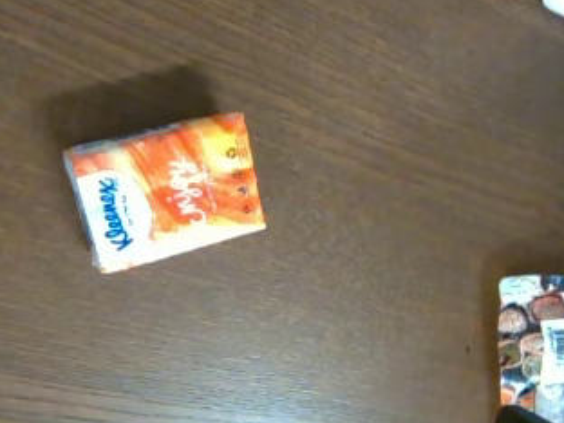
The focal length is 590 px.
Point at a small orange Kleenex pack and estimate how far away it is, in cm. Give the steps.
Position in the image: (163, 179)
Edge pixels: (81, 212), (253, 169)
Size in the image = sqrt((253 - 81)^2 + (212 - 169)^2) = 177 px
True size ≈ 7.4 cm
Distance = focal length * true size / size in the image = 590 * 7.4 / 177 = 24.7 cm
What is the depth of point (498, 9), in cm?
30.2
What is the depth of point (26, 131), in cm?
25.1
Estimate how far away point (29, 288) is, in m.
0.262
